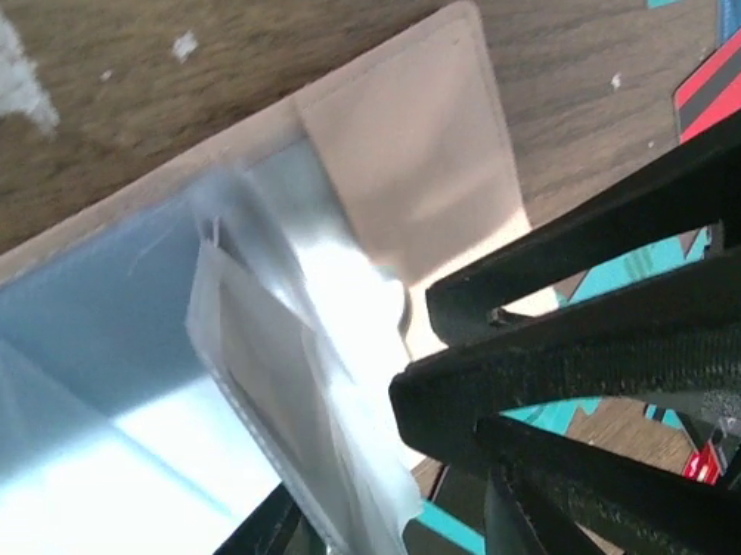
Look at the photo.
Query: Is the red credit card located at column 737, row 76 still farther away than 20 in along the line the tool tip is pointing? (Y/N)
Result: N
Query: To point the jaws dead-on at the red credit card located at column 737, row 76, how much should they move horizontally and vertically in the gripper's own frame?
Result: right: 5.7 in and up: 2.1 in
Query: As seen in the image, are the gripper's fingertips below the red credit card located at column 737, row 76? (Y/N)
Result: Y
